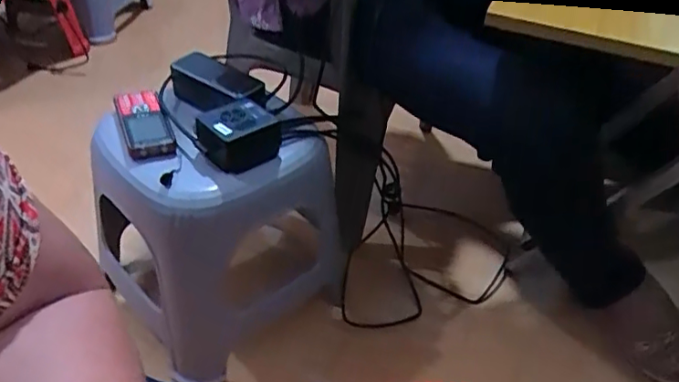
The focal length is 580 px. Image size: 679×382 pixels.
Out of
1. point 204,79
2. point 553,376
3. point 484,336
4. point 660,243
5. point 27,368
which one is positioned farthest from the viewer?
point 660,243

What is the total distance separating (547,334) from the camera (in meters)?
0.88

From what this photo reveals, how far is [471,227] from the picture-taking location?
107.5 centimetres

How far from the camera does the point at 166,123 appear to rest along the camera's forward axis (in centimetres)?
68.0

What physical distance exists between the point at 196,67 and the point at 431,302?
0.55 m

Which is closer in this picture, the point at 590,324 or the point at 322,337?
the point at 322,337

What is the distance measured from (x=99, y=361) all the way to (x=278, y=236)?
77.3 centimetres

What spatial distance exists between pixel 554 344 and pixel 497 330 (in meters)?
0.09

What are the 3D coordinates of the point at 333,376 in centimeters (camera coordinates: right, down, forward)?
(-0.9, 27.2, 84.4)

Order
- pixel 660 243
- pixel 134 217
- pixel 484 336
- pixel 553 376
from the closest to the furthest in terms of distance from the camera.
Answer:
pixel 134 217 → pixel 553 376 → pixel 484 336 → pixel 660 243

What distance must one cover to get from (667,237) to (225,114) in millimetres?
951

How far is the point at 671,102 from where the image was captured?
1.09 metres

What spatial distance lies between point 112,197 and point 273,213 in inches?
13.23

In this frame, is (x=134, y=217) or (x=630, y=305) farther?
(x=630, y=305)

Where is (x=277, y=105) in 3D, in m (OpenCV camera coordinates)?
(-0.078, -0.108, 0.726)

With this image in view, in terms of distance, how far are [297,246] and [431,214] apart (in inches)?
11.33

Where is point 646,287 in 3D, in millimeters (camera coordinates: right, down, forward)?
(495, 155, 929)

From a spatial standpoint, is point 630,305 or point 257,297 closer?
point 257,297

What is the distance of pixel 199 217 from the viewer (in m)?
0.65

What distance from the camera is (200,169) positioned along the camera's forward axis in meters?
0.65

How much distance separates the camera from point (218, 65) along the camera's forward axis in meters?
0.74

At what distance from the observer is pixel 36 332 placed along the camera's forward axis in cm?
23.8

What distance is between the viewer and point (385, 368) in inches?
34.83
